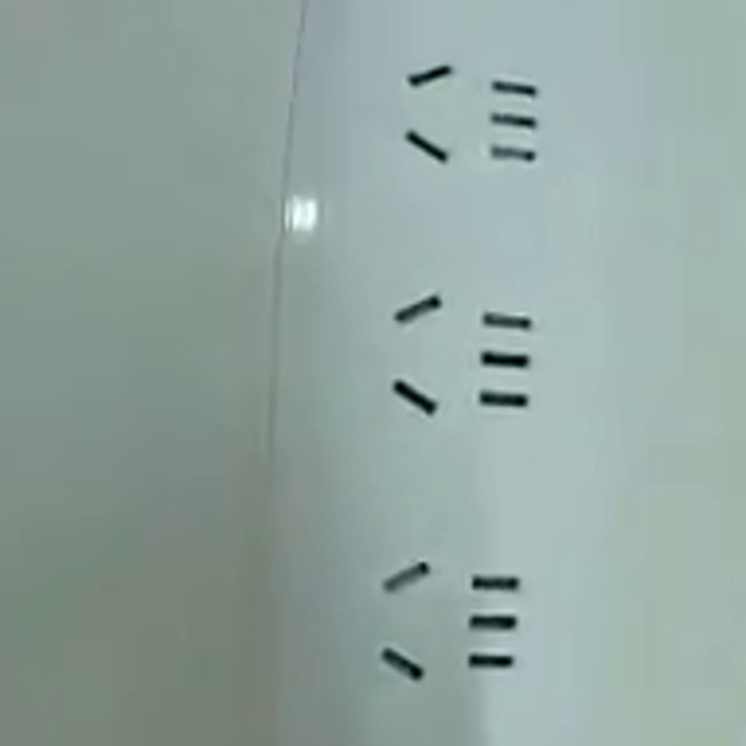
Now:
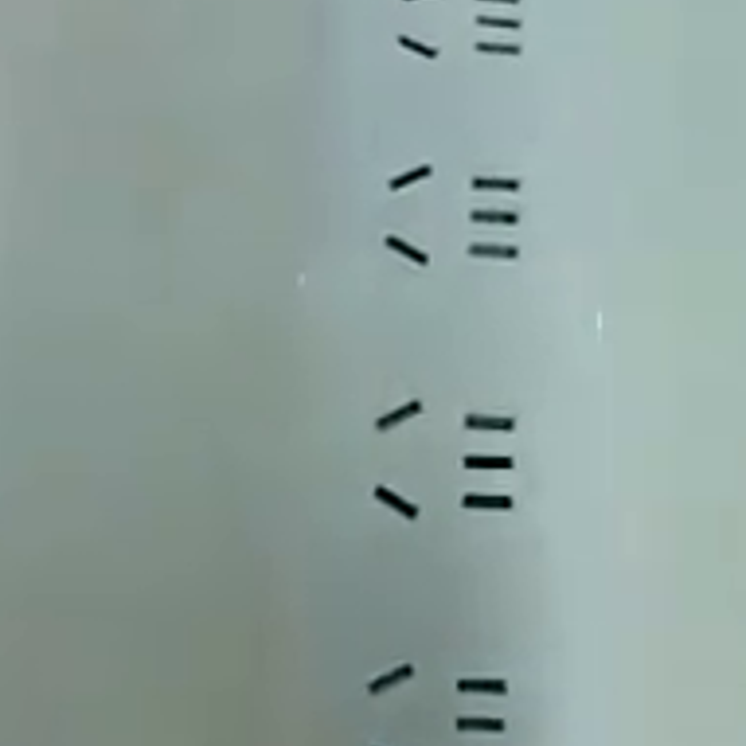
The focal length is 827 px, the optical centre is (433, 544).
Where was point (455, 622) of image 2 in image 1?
[470, 519]
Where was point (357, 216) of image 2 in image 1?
[375, 111]
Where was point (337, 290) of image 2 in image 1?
[355, 183]
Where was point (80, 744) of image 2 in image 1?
[73, 655]
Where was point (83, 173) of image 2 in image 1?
[84, 54]
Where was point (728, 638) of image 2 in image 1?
[727, 541]
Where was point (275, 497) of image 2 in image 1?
[288, 391]
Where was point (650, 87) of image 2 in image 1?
[663, 11]
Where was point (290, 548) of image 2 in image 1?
[304, 443]
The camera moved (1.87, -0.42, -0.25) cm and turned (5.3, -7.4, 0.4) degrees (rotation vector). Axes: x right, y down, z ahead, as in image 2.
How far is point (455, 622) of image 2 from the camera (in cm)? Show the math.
Same point in image 1: (470, 519)
Lens distortion: small
With the camera's turn undone = (470, 519) rotated by (-5.3, 7.4, -0.4) degrees = (579, 595)
Parallax in x = 579 - 455 = 124 px
Pixels from centre = 579 - 433 = 146 px
Depth = (focal length · move right - pixels from centre · move ahead) / parallax = (827 · 1.87 - 146 · (-0.25)) / 124 = (1546.49 - (-36.5)) / 124 = 1582.99 / 124 = 12.8 cm
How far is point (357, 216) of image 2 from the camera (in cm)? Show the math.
Same point in image 1: (375, 111)
Lens distortion: too large to triangulate
Depth by eye ≈ 12.8 cm
